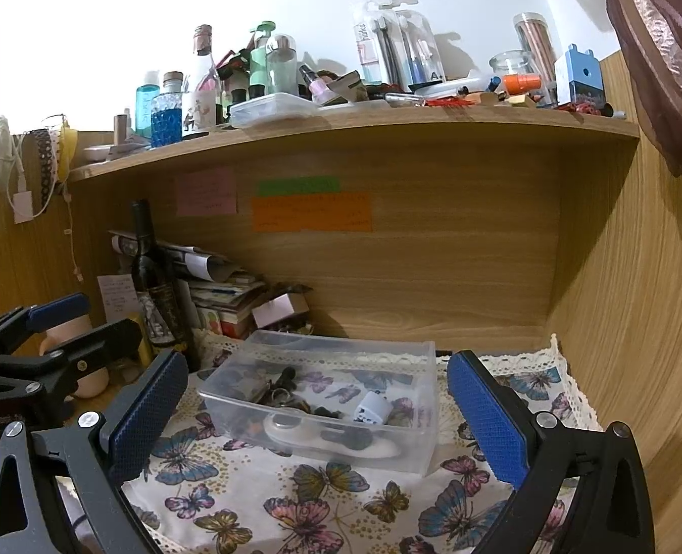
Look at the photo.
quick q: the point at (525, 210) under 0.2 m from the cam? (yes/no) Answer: No
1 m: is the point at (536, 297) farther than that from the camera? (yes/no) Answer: No
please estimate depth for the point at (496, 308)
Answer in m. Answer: 0.480
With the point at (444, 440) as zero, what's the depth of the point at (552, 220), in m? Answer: 0.099
